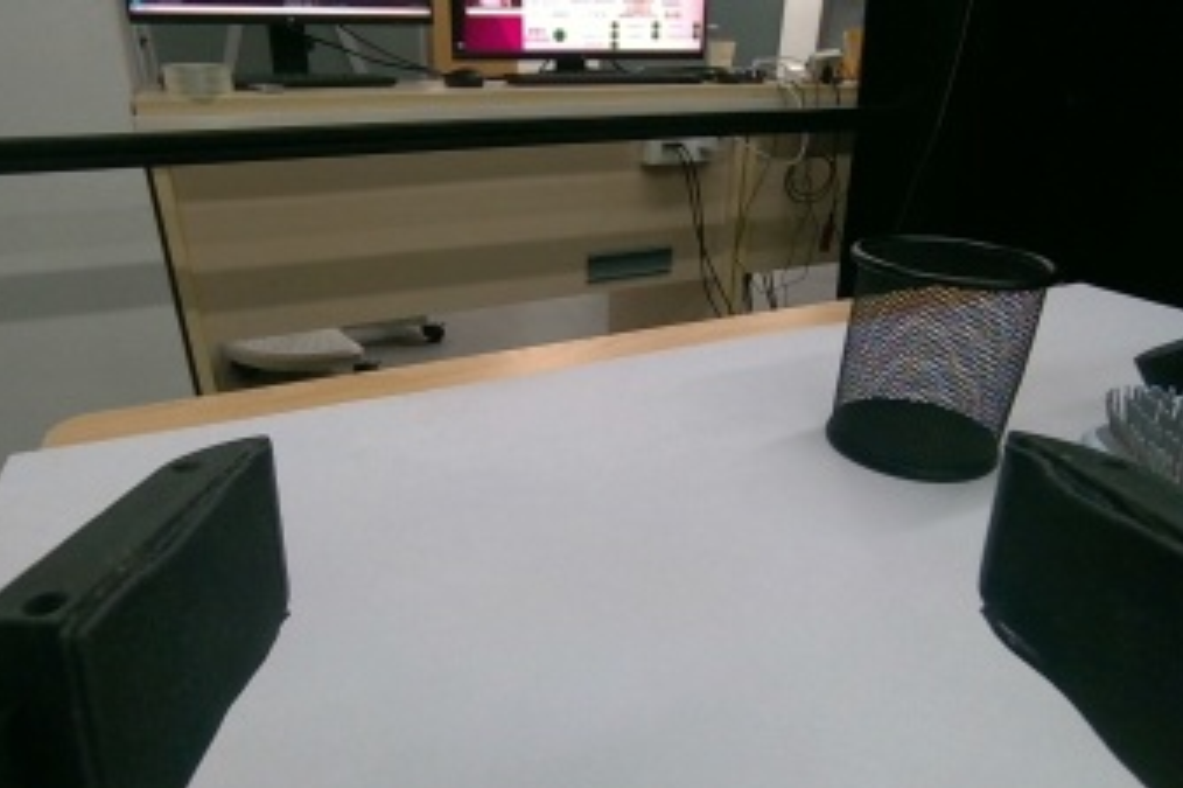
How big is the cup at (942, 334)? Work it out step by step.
Physical size: about 12.2 cm
Edge pixels: (923, 477), (956, 241)
Size in pixels = sqrt((956 - 923)^2 + (477 - 241)^2) = 238 px
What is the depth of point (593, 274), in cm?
165.5
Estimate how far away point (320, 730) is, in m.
0.229
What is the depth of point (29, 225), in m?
1.173
